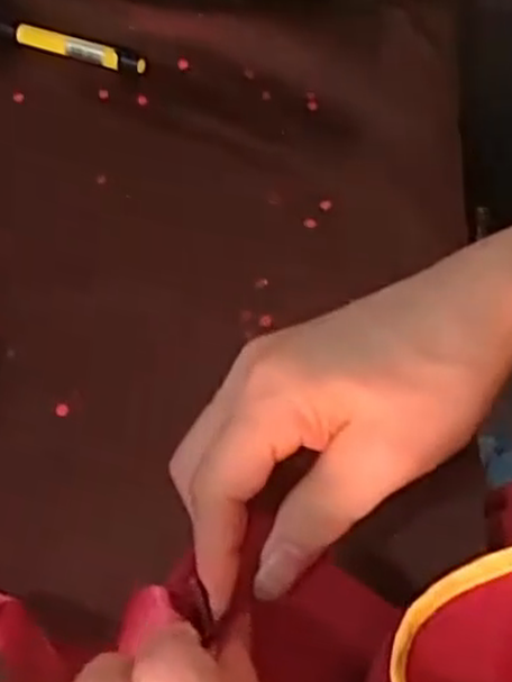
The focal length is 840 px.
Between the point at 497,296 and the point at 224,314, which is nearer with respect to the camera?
the point at 497,296

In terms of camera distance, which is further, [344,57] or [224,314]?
[344,57]

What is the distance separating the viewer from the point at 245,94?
42.8cm

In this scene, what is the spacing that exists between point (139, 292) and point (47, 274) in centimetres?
4.4

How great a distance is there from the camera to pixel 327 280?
1.254 feet

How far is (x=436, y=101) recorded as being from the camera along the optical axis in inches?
17.28

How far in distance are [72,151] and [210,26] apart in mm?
105

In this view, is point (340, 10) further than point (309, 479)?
Yes

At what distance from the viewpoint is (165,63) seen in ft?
1.428

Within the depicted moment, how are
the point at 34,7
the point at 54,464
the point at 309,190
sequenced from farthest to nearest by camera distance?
the point at 34,7, the point at 309,190, the point at 54,464

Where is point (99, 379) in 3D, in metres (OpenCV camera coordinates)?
(-0.068, 0.017, 0.362)

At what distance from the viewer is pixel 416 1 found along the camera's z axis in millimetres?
458

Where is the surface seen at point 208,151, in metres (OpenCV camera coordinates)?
(-0.024, -0.094, 0.410)

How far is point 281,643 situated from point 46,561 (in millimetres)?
108

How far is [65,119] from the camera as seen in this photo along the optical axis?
1.374ft

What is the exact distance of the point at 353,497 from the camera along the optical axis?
24.4cm

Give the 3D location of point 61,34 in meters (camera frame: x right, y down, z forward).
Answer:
(-0.105, -0.165, 0.434)

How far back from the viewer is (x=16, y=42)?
1.437 ft

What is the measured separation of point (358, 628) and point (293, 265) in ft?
0.544

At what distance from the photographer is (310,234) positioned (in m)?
0.393

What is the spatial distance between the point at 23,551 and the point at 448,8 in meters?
0.361

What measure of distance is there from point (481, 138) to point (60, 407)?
0.547 metres

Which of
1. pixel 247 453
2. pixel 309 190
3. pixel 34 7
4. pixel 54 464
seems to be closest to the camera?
pixel 247 453
